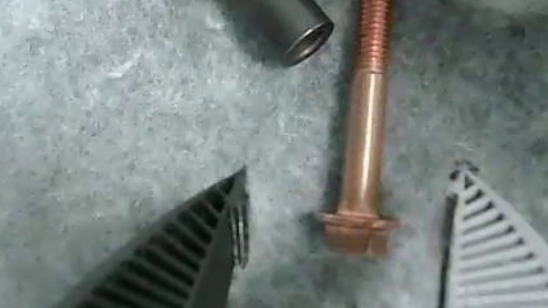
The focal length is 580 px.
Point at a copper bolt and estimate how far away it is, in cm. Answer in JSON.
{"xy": [365, 109], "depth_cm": 14.8}
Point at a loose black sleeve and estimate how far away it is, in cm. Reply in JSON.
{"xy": [274, 17], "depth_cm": 15.1}
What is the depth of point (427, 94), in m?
0.151
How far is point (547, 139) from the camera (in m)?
0.142
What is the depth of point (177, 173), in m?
0.169
